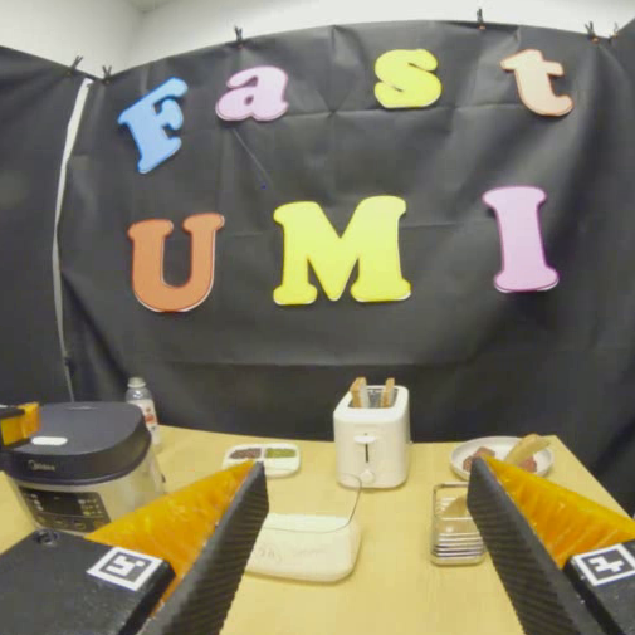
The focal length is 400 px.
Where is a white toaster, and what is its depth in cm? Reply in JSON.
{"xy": [370, 428], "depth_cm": 65.1}
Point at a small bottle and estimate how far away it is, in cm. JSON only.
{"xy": [140, 396], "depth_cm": 78.1}
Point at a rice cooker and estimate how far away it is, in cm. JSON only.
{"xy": [84, 468], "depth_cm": 37.1}
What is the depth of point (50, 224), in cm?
103.0
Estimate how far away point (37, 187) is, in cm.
100.3
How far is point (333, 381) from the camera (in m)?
1.032
